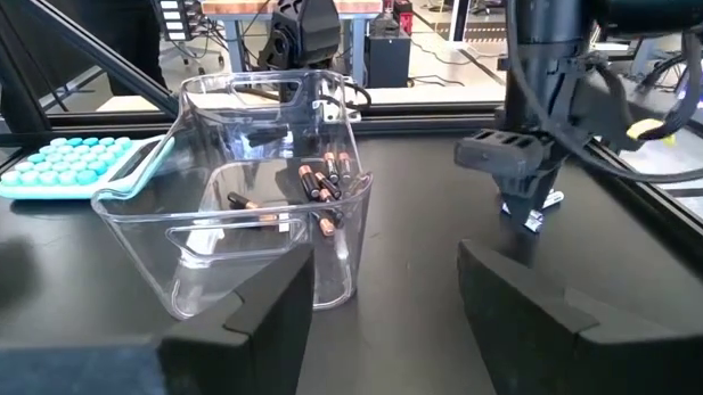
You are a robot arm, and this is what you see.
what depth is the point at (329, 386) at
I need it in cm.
Close to 23.6 cm.

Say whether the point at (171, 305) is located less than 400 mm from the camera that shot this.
Yes.

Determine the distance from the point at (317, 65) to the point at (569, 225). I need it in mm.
Just about 343 mm.

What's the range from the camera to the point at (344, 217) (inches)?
Close to 9.5 in.

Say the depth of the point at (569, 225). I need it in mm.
Roughly 363 mm.

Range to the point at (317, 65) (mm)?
Close to 468 mm.

